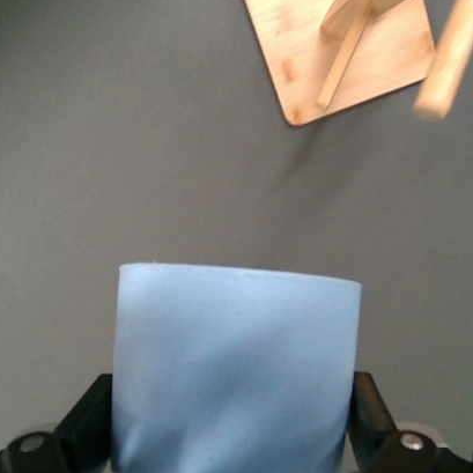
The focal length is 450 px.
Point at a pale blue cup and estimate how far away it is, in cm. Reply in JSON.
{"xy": [235, 361], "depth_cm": 11.2}
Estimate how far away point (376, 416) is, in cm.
12.2
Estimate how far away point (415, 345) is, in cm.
53.5
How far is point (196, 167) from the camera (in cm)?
46.8
